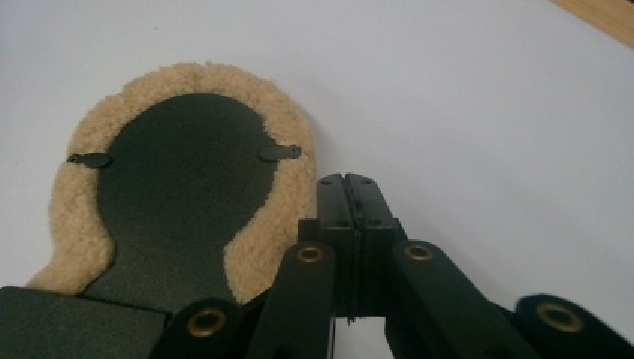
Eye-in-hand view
estimated 3D distance, pixel column 150, row 156 to pixel column 408, row 283 (millimeters) = 150
pixel column 579, row 123 depth value (millimeters) = 199
closest between pixel column 402, row 153 and pixel column 150, row 156 = pixel column 150, row 156
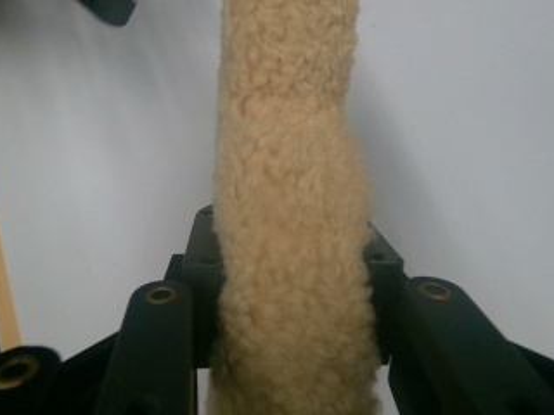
estimated 3D distance, pixel column 471, row 33 to pixel column 476, row 239 (millimeters) = 151
pixel column 319, row 159 depth value (millimeters) = 87
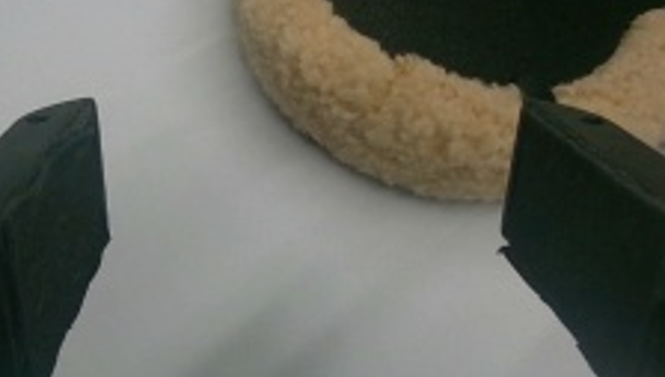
estimated 3D distance, pixel column 37, row 155 to pixel column 455, row 375 (millimeters) = 106
pixel column 455, row 375 depth value (millimeters) = 150
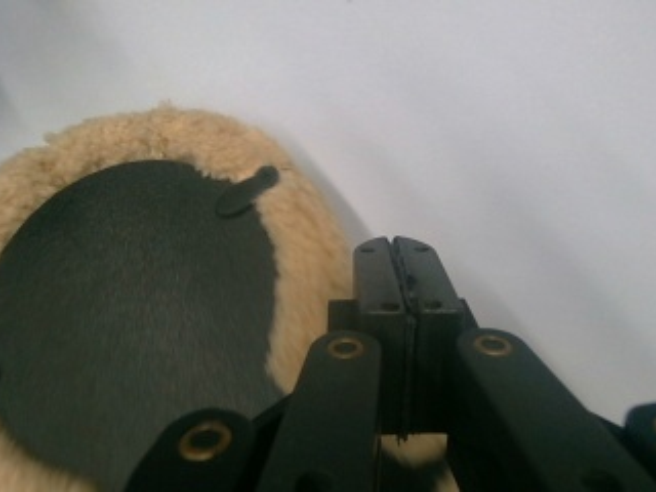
estimated 3D distance, pixel column 402, row 134 to pixel column 58, row 156 (millimeters) = 119
pixel column 58, row 156 depth value (millimeters) = 151
